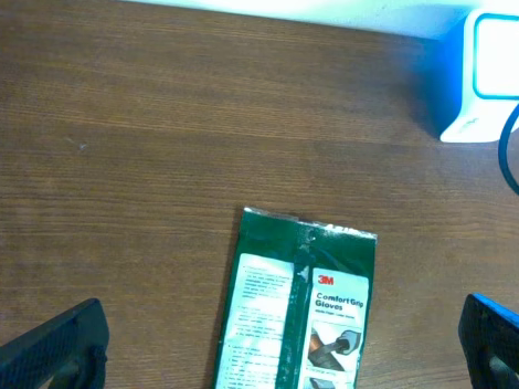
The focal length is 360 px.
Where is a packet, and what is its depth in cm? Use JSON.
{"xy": [300, 284], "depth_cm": 34.1}
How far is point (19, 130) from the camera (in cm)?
33.1
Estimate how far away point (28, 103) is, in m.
0.338
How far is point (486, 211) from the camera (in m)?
0.409
